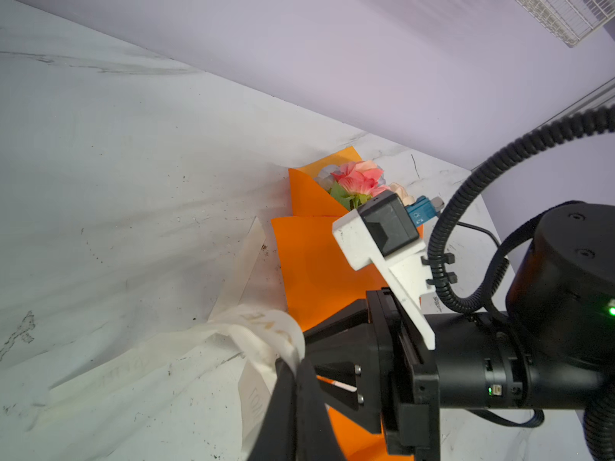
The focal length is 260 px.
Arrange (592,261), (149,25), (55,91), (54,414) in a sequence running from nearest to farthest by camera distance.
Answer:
(592,261) < (54,414) < (55,91) < (149,25)

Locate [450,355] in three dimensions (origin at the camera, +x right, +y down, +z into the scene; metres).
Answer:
(0.089, 0.074, 0.167)

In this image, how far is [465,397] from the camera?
0.164 m

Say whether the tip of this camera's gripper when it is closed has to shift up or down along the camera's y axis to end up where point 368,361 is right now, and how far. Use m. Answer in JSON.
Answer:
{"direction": "down", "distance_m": 0.027}

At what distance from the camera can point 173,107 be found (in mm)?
389

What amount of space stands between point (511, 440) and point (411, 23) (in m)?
0.687

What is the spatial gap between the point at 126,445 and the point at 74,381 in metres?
0.071

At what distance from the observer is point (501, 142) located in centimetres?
75.6

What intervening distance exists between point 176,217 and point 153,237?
36 mm

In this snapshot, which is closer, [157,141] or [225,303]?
[225,303]

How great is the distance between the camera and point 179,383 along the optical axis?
0.262 m

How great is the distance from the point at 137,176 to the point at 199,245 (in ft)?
0.376

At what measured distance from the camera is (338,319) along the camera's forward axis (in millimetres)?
203

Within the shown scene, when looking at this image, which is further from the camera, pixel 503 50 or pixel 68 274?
pixel 503 50

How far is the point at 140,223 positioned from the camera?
0.993 feet

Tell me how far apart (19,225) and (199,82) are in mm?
314

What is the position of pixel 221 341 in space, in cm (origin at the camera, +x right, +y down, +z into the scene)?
(-9.9, 11.9, 29.6)

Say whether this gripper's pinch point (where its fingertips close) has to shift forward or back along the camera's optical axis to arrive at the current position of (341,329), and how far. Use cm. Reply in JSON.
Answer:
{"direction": "forward", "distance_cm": 10.6}

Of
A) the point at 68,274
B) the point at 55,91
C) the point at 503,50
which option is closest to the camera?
the point at 68,274

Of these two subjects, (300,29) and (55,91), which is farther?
(300,29)

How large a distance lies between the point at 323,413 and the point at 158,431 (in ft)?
0.847

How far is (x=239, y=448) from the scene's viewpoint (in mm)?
266

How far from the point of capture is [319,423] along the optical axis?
66 millimetres

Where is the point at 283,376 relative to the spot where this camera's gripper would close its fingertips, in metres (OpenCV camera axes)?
(-0.004, -0.006, -0.011)

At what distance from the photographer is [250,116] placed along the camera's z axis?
0.459 m

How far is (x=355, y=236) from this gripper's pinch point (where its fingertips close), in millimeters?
83

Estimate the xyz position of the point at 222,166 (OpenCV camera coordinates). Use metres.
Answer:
(-0.130, -0.091, 0.390)
